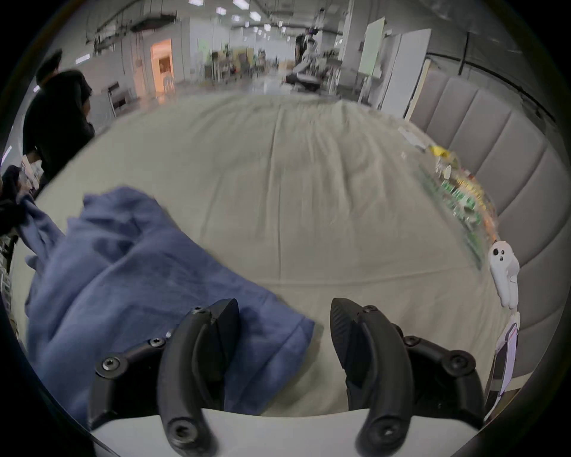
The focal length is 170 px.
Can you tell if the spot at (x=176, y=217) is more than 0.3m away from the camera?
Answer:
no
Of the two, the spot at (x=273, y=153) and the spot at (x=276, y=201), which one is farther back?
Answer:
the spot at (x=273, y=153)
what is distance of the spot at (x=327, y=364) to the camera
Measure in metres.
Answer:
0.099m
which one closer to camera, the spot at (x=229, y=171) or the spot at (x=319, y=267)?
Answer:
the spot at (x=319, y=267)
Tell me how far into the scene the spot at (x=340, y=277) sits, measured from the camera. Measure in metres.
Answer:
0.142m
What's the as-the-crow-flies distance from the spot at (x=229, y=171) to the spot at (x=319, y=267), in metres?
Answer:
0.168m
